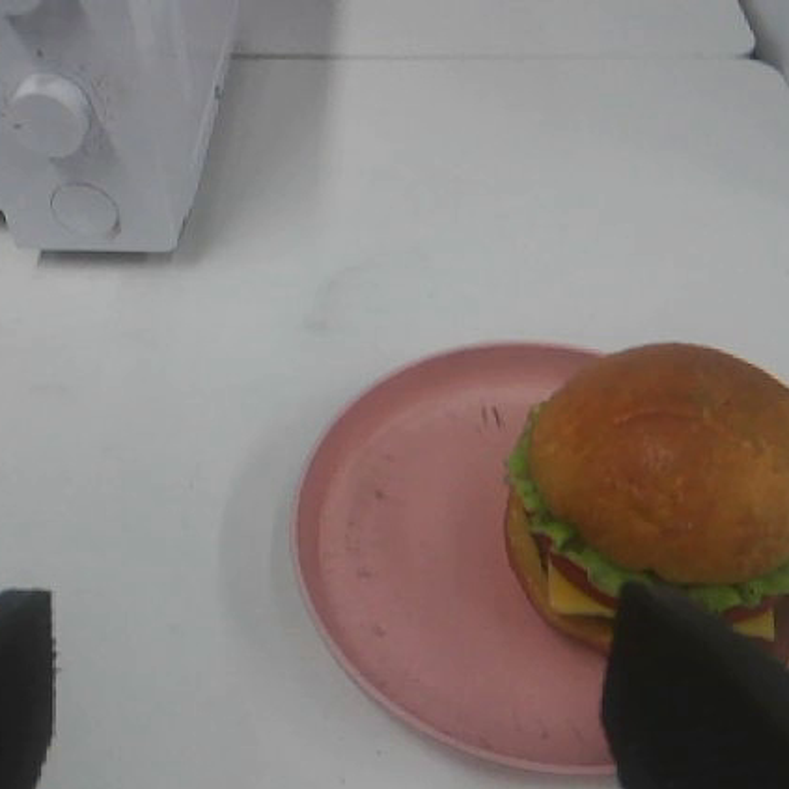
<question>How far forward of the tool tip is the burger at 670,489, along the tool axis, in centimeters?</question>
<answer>Roughly 17.8 centimeters.</answer>
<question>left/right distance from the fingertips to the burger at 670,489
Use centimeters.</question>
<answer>11.7 centimeters to the right to line up with the burger at 670,489.</answer>
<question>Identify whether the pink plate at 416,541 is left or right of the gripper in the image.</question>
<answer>Right.</answer>
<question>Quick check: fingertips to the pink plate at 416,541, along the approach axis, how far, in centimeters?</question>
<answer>Approximately 25.8 centimeters.</answer>
